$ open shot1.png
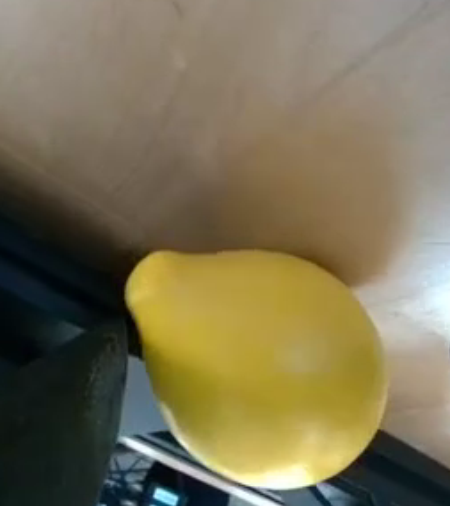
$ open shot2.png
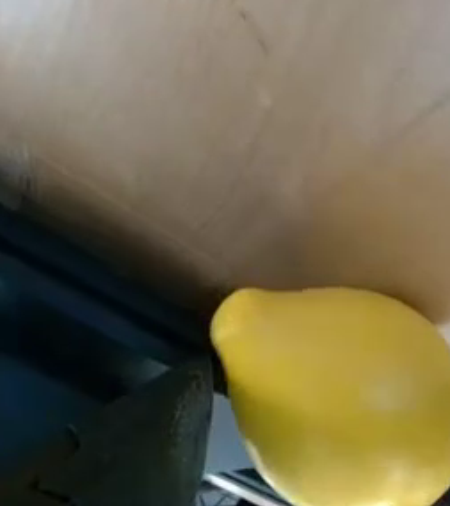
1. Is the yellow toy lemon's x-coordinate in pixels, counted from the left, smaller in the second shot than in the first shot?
no
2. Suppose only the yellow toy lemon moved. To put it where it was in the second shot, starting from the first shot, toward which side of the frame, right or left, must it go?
right
